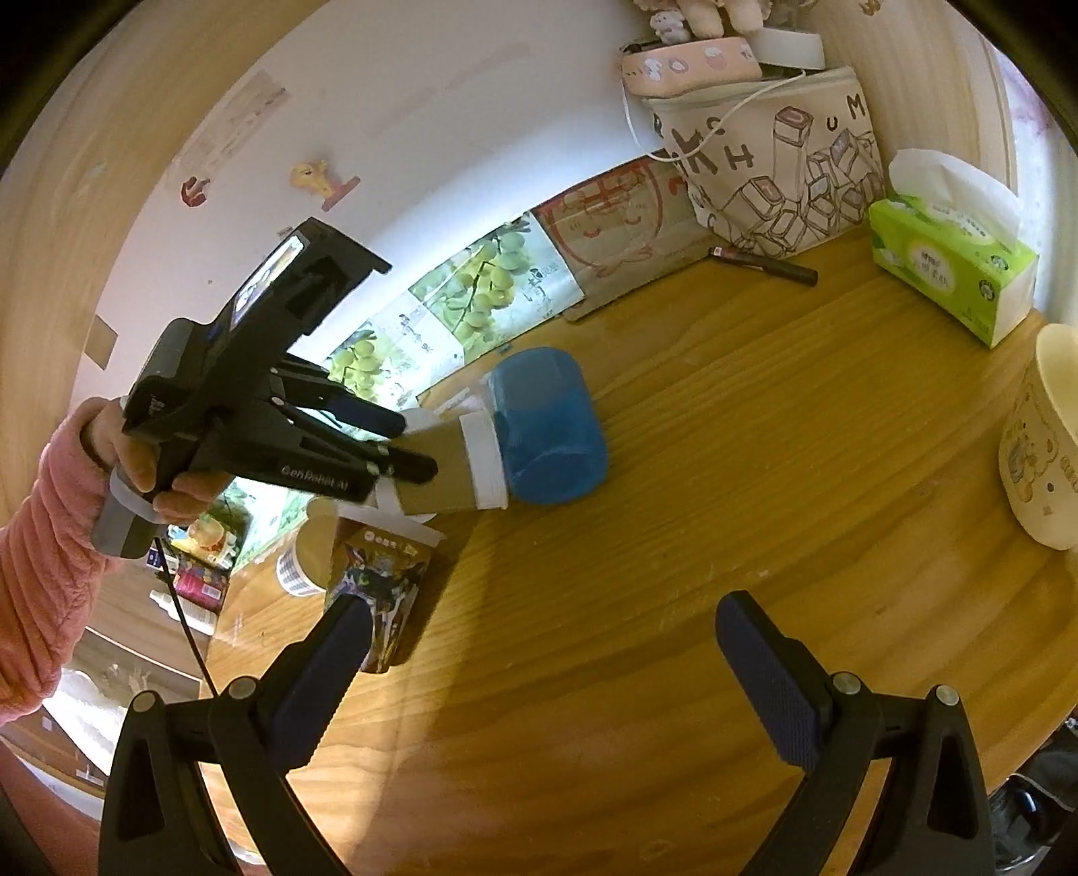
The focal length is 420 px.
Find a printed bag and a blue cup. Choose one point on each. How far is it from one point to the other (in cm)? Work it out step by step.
Printed bag: pixel (791, 172), depth ≈ 22.5 cm
Blue cup: pixel (548, 427), depth ≈ 24.5 cm
Gap in the image plane ≈ 29.6 cm
Depth gap = 24.5 - 22.5 = 2.0 cm
Total distance = √(gap in the image plane² + depth gap²) = √(29.6² + 2.0²) = 29.7 cm
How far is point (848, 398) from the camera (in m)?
0.205
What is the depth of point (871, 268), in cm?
23.5
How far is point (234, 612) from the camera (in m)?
0.486
